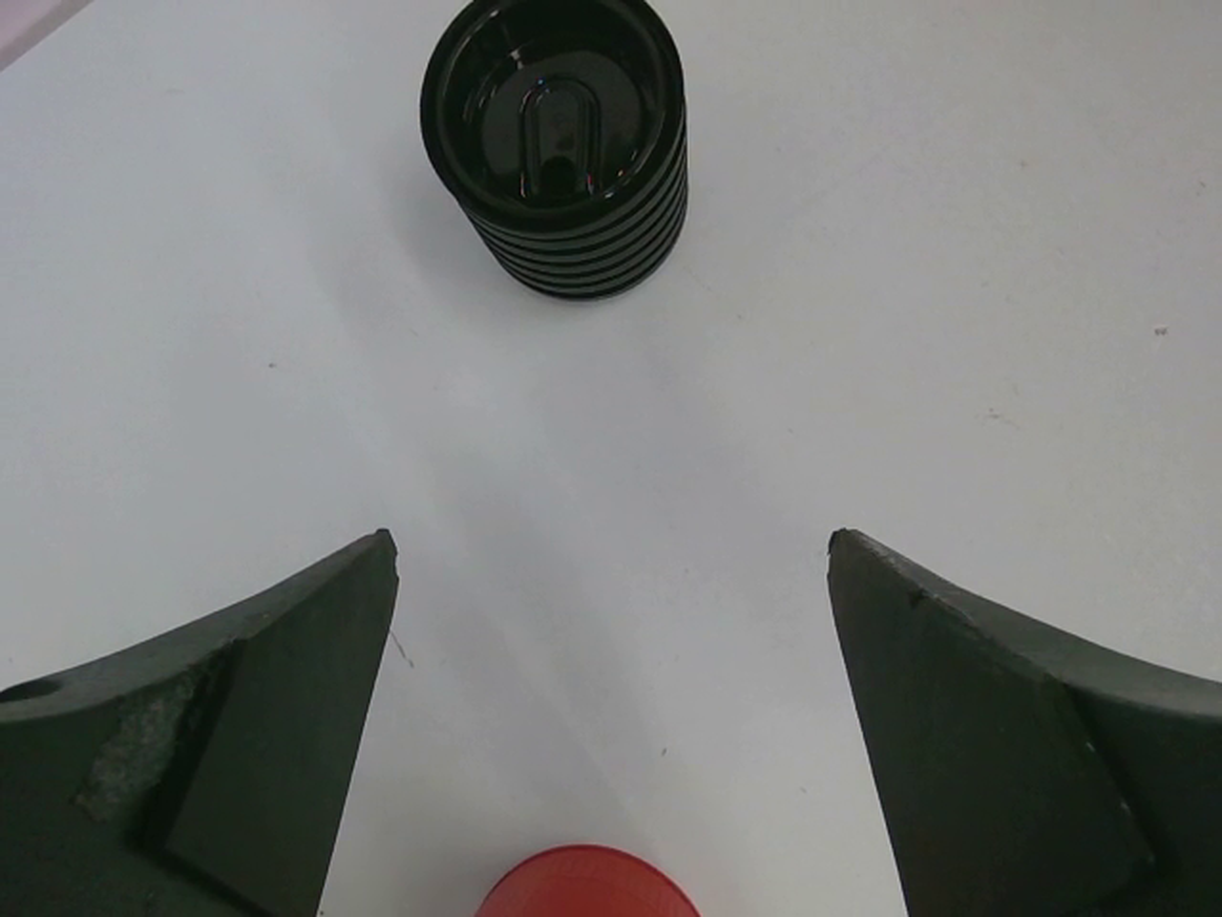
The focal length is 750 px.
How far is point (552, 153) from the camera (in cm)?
26.8
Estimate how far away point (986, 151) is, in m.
0.312
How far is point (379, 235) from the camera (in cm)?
35.8
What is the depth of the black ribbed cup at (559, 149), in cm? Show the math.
Physical size ~ 8.9 cm
Endpoints: (428, 149), (686, 149)
Size in the image = 686 - 428 = 258 px
Distance = focal length * physical size / size in the image = 750 * 8.9 / 258 = 25.9 cm
